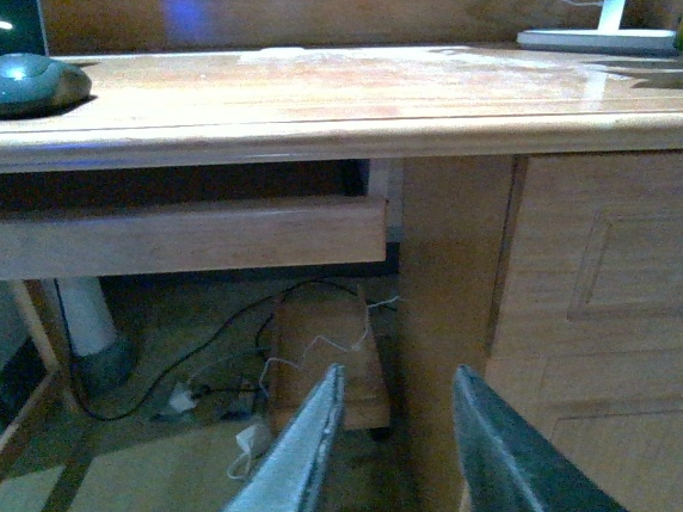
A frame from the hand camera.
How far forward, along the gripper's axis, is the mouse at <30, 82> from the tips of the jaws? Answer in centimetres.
Approx. 29 centimetres.
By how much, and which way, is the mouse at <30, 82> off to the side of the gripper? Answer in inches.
Left: 10 inches.
